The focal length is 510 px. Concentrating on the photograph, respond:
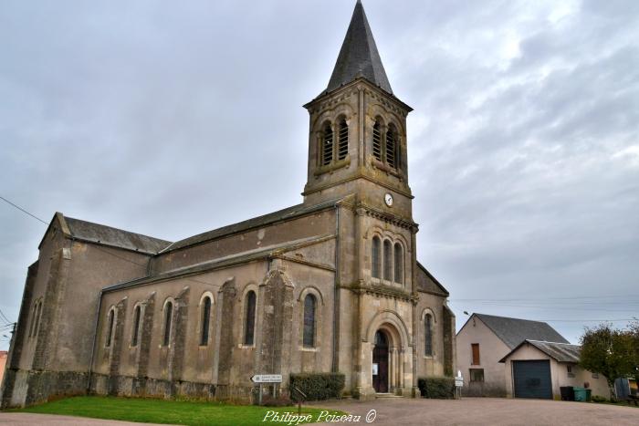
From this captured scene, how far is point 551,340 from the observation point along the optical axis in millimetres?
47406

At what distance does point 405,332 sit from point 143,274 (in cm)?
2216

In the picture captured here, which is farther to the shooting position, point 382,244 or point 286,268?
point 382,244

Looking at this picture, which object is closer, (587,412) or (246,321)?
(587,412)

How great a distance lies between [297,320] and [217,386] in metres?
4.59

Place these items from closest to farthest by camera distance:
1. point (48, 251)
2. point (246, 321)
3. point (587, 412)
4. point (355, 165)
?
point (587, 412) → point (246, 321) → point (355, 165) → point (48, 251)

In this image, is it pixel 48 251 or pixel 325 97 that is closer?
pixel 325 97

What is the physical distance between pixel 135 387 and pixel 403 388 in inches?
582

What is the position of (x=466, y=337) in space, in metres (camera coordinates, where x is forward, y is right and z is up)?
(44.53, 12.68, -10.82)

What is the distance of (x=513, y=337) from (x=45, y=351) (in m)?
35.2

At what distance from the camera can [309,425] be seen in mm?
14781

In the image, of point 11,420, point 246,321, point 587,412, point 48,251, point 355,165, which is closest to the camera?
point 11,420

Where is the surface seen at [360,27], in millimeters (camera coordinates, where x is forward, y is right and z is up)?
(33750, 2664, 12155)

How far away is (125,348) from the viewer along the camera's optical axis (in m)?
31.9

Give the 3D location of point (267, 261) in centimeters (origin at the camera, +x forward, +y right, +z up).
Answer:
(2314, -236, -218)

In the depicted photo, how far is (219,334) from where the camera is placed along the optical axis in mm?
23656

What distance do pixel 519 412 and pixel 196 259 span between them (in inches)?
916

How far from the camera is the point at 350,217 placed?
26781 millimetres

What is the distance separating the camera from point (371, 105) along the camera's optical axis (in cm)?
2995

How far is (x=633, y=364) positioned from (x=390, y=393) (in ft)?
53.6

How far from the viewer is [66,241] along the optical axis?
3547 cm

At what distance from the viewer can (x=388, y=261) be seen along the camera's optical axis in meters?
28.1

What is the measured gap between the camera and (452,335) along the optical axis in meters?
30.5
